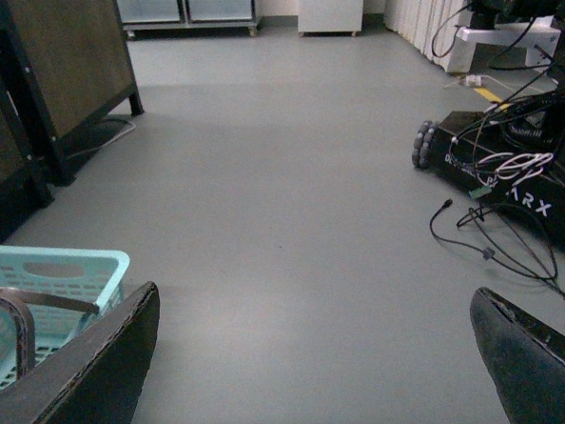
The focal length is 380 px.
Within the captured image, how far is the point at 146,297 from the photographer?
0.296ft

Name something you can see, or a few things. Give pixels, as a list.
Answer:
- basket (47, 265)

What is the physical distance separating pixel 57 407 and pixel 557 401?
0.299 feet

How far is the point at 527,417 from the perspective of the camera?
80 millimetres

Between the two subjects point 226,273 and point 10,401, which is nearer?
point 10,401

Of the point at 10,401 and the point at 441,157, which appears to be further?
the point at 441,157

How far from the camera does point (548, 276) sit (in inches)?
31.78

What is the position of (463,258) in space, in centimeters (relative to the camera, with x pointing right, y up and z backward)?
(42.1, -10.8, -87.4)

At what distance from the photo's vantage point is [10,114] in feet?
3.298

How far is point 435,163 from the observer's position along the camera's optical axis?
116.1 centimetres

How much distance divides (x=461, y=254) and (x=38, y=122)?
1.215m

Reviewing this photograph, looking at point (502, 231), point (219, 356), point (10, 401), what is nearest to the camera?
point (10, 401)

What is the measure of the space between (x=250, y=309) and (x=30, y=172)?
0.787m

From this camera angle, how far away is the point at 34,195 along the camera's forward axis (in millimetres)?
1103

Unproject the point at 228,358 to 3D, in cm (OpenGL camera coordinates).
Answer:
(-9.8, -26.7, -68.6)

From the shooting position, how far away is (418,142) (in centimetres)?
121.6

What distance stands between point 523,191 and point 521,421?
988 millimetres

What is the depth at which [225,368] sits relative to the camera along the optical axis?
67.1 cm
